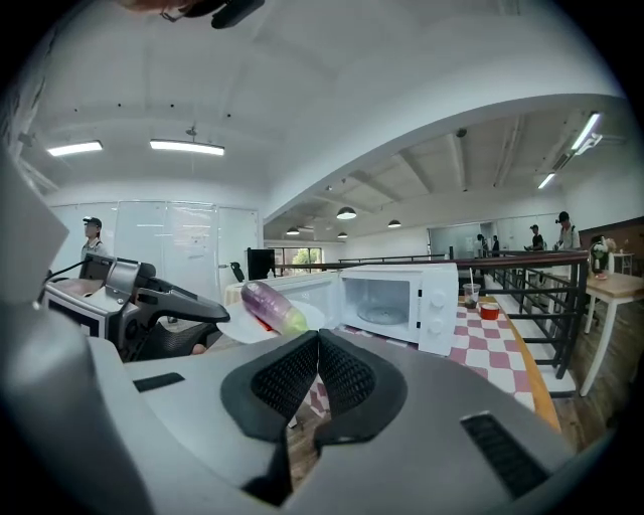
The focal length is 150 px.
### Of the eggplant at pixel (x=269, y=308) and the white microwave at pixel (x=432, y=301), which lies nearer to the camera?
The eggplant

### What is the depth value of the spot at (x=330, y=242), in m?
6.10 m

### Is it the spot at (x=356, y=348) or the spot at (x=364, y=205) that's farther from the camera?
The spot at (x=364, y=205)

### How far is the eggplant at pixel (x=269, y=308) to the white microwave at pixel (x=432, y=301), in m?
0.40 m

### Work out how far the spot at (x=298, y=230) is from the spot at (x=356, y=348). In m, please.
5.86 m

